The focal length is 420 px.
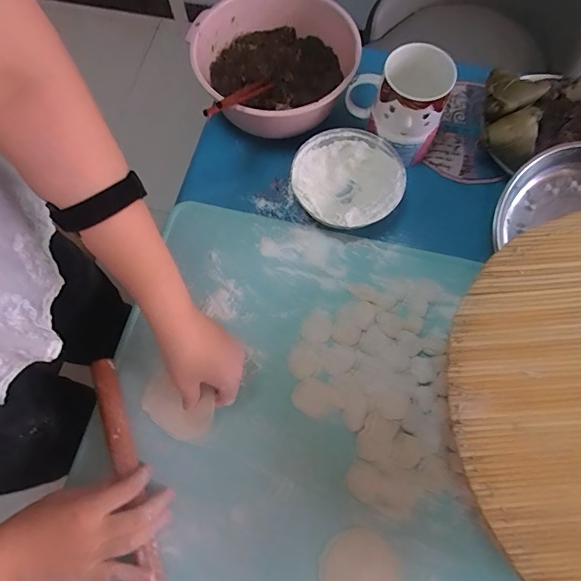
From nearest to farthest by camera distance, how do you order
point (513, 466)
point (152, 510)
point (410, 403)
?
1. point (513, 466)
2. point (152, 510)
3. point (410, 403)

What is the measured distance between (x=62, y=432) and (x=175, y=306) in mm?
268

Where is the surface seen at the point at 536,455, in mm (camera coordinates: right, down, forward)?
(208, 139, 352)

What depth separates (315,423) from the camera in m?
0.471

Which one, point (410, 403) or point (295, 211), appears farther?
point (295, 211)

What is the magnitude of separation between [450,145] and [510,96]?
0.094 meters

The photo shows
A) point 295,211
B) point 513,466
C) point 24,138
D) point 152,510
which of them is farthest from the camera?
point 295,211

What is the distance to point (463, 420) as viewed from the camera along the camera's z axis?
36.0 centimetres

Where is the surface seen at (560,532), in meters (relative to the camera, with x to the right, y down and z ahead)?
(0.216, 0.194, 0.334)

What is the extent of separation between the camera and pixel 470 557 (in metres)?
0.430

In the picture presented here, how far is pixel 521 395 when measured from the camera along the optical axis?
0.367 metres

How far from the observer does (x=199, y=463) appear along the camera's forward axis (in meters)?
0.459

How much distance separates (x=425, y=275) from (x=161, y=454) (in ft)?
1.241

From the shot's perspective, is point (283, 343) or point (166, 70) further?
point (166, 70)

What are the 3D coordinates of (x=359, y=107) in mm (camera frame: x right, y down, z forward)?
(92, -245, 558)

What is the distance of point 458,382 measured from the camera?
1.215 ft

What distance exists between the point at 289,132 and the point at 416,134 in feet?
0.557

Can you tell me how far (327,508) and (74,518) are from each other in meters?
0.246

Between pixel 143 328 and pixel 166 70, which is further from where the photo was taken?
pixel 166 70

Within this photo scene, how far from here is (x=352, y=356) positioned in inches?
19.30

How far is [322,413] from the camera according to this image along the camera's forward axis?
474 millimetres

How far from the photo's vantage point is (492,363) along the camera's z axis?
0.375m

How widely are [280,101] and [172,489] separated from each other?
49.1 centimetres
